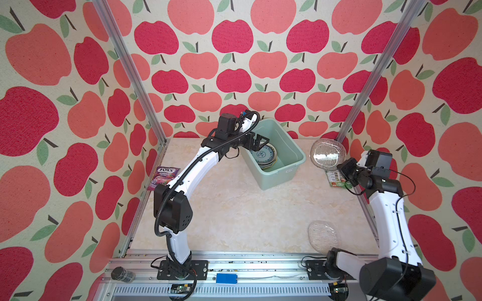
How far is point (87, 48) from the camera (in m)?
0.662
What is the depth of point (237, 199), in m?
0.967
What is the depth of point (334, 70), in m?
0.924
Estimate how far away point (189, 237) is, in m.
0.840
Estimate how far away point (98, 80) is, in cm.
70.9
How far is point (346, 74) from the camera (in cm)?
94.2
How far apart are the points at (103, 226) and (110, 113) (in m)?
0.467
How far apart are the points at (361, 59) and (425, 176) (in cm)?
58.8
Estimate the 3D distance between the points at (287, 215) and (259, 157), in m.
0.357
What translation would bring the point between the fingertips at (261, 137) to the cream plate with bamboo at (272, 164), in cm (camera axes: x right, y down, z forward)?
9.6, 12.5, 27.3
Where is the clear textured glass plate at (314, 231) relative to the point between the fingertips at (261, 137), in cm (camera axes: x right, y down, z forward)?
25.2, 43.1, 5.4
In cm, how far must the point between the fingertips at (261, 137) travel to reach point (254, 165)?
14.5
